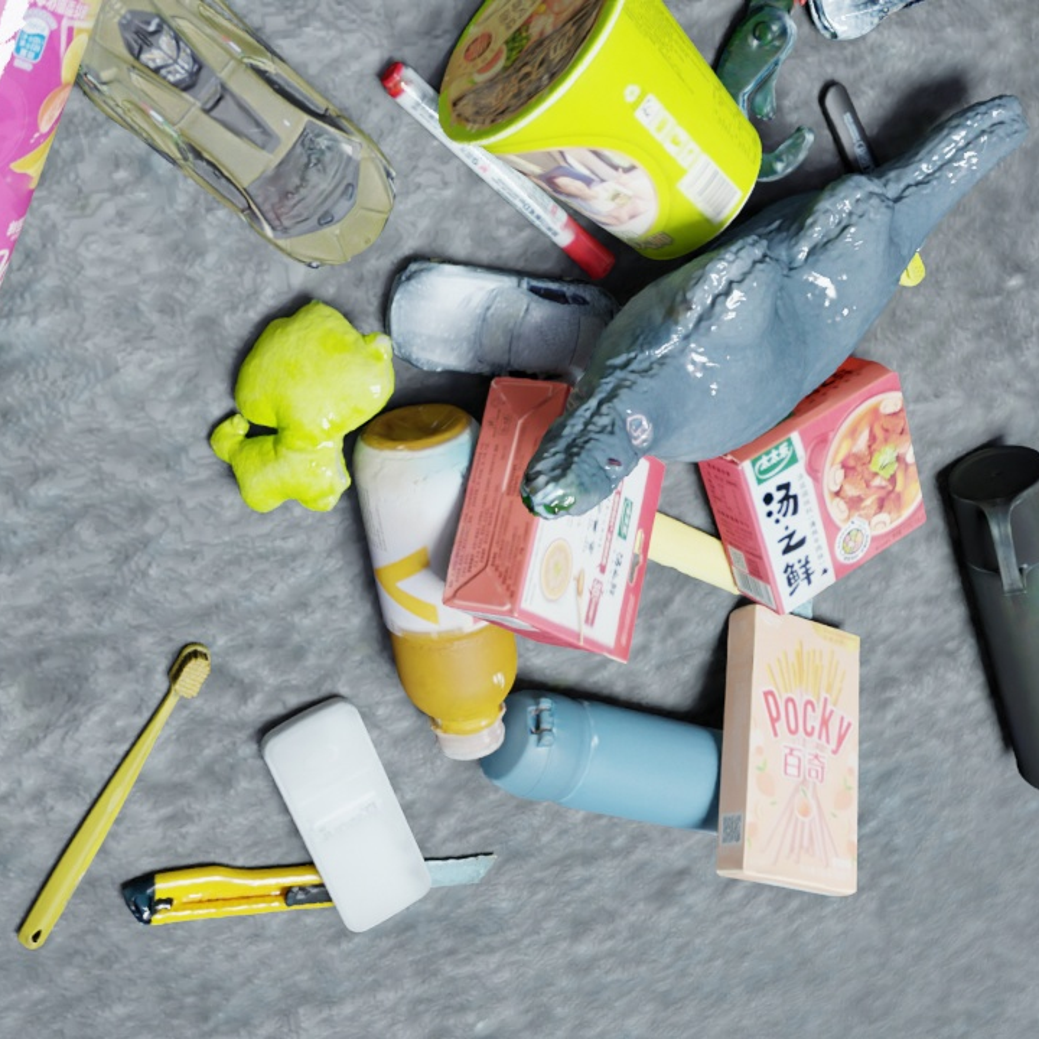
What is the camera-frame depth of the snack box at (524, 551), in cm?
66.3
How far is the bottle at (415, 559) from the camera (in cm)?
68.1
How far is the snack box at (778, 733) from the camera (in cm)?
77.7
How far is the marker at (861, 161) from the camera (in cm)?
71.2
